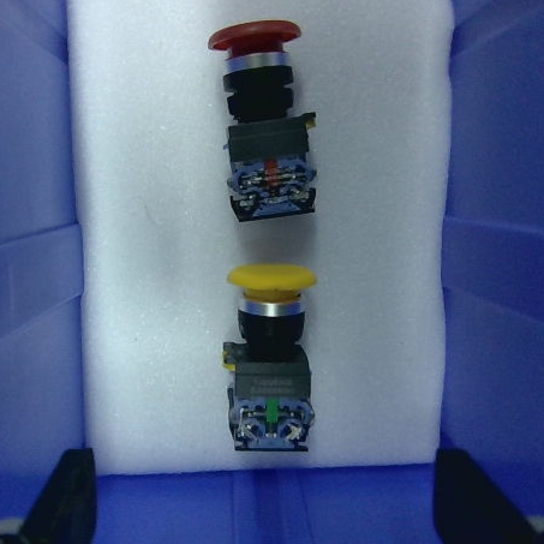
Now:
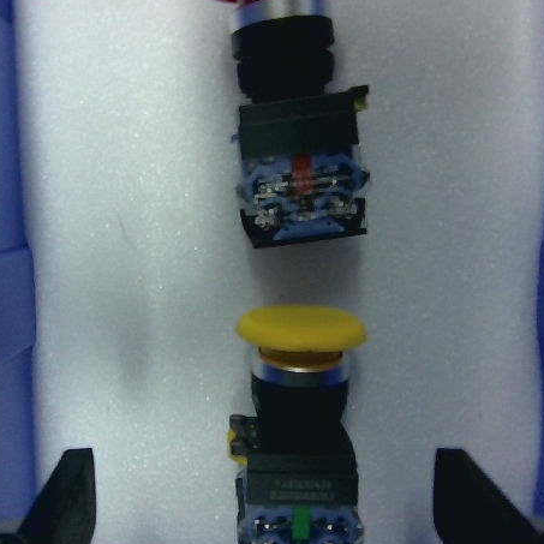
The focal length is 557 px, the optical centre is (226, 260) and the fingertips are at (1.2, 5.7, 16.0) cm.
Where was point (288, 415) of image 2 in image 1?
[263, 336]
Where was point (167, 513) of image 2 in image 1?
[178, 415]
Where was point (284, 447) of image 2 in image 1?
[260, 357]
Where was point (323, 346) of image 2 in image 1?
[285, 286]
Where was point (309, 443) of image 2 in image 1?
[277, 355]
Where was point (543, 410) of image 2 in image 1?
[446, 339]
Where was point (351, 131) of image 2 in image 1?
[303, 143]
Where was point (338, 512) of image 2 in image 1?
[297, 402]
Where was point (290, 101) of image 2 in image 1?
[262, 123]
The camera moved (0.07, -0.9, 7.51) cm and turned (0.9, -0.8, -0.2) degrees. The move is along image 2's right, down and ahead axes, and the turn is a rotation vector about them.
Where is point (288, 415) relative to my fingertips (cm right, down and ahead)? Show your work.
In image 1: (263, 336)
Lens distortion: small
Without the rotation = (263, 336) rotated by (-0.9, 0.8, 0.2) degrees = (271, 345)
Disparity in y = 345 - 415 = -70 px
Pixels from centre = 345 - 260 = 85 px
Depth = (focal length * move down - pixels from centre * move ahead) / disparity = (557 * (-0.9) - 85 * 7.51) / (-70) = (-501.3 - 638.35) / (-70) = -1139.65 / (-70) = 16.3 cm
Right of the camera = (x - centre x) * depth / focal length = (288 - 226) * 16.3 / 557 = 1.8 cm
Down from the camera = (y - centre y) * depth / focal length = (415 - 260) * 16.3 / 557 = 4.5 cm
Offset = (right, down, depth) - fingertips = (1.8, 4.5, 16.3) - (1.2, 5.7, 16.0) = (0.6, -1.2, 0.3) cm
Is that point where the fingertips would close? maybe
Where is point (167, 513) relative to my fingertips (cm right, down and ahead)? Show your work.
In image 1: (178, 415)
Lens distortion: small
Without the rotation = (178, 415) rotated by (-0.9, 0.8, 0.2) degrees = (185, 424)
Disparity in y = 424 - 513 = -89 px
Pixels from centre = 424 - 260 = 164 px
Depth = (focal length * move down - pixels from centre * move ahead) / disparity = (557 * (-0.9) - 164 * 7.51) / (-89) = (-501.3 - 1231.64) / (-89) = -1732.94 / (-89) = 19.5 cm
Right of the camera = (x - centre x) * depth / focal length = (167 - 226) * 19.5 / 557 = -2.1 cm
Down from the camera = (y - centre y) * depth / focal length = (513 - 260) * 19.5 / 557 = 8.9 cm
Offset = (right, down, depth) - fingertips = (-2.1, 8.9, 19.5) - (1.2, 5.7, 16.0) = (-3.3, 3.2, 3.5) cm
Is that point where the fingertips would close? no
